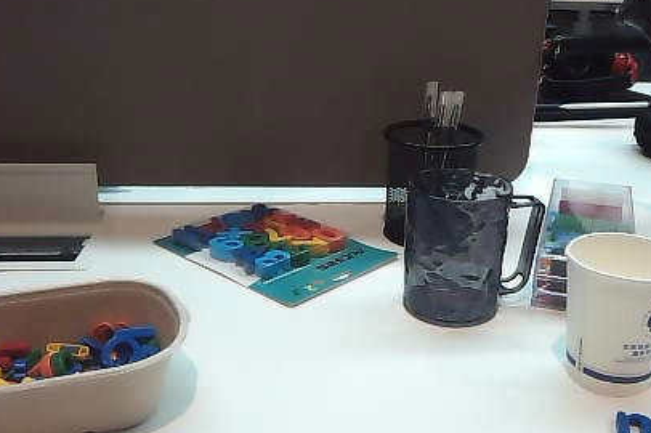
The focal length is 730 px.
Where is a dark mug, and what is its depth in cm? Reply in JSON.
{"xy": [457, 210], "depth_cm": 49.1}
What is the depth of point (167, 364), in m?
0.399
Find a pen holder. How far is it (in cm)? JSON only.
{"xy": [417, 145], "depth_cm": 62.4}
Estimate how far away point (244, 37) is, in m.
0.664
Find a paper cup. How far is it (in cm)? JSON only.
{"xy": [618, 310], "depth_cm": 42.7}
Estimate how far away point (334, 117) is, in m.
0.708
